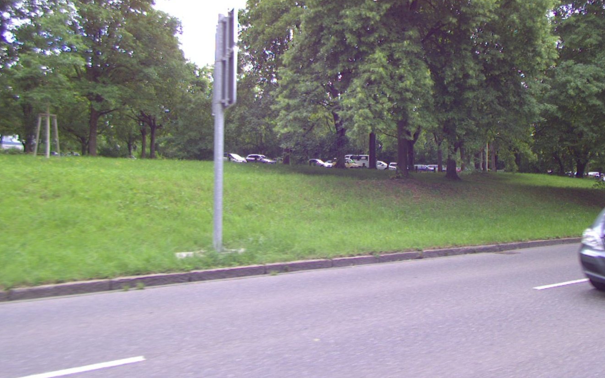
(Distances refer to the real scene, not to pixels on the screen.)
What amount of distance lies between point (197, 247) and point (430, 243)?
5.09 meters

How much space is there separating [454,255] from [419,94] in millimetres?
7480

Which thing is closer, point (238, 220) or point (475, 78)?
point (238, 220)

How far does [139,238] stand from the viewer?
909cm

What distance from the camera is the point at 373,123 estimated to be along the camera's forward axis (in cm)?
1336

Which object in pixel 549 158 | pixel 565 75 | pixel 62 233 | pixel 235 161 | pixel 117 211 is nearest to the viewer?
pixel 62 233

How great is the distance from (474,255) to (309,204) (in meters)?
4.95

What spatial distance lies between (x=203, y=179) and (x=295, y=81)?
5898 millimetres

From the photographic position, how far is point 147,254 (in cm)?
774

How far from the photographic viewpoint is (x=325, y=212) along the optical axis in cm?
1277

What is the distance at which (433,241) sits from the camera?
33.7 ft

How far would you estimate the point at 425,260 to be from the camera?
9029 mm

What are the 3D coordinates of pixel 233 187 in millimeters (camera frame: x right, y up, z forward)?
(-2018, 51, 13418)

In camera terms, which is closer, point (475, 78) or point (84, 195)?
point (84, 195)

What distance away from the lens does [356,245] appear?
30.8 ft

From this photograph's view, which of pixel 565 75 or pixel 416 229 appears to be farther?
pixel 565 75

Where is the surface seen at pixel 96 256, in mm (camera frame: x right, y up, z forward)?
(-3369, -1059, 7563)

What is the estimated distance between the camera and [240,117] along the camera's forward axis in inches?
1100

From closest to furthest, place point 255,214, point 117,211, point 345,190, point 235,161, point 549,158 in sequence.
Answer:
point 117,211 < point 255,214 < point 345,190 < point 235,161 < point 549,158

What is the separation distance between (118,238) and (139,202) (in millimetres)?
2572

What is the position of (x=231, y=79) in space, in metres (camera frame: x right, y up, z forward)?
(-1.32, 1.97, 8.49)

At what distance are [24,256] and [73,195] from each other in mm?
3993

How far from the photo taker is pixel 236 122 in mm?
26441
